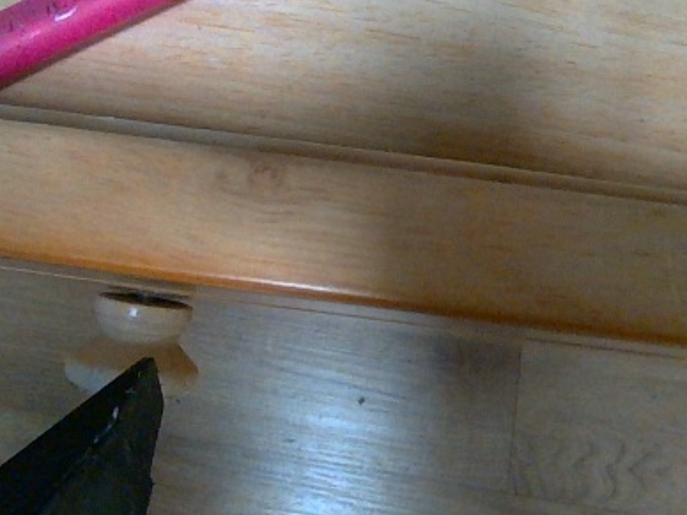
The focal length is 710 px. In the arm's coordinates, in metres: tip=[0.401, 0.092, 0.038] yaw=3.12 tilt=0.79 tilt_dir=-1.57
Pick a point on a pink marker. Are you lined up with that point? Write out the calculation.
Pink marker: at (85, 0)
Spot straight below the gripper: (398, 403)
Error right in the image ≈ -0.075 m
Error up in the image ≈ 0.082 m
Image right, in the arm's axes = (cos(yaw), sin(yaw)) = (cos(3.12), sin(3.12)) = (-1.000, 0.022)
Image up, in the arm's axes = (-sin(yaw), cos(yaw)) = (-0.022, -1.000)
Move = error right × image right + error up × image up = -0.075 × (-1.000, 0.022) + 0.082 × (-0.022, -1.000) = (0.073, -0.084) m
Goal = tip + move = (0.401, 0.092) + (0.073, -0.084) = (0.474, 0.008) m
Distance to move = √(0.073² + (-0.084)²) = 0.111 m
Lined up (within 0.02 m)? 0.111 ≥ 0.02, so no
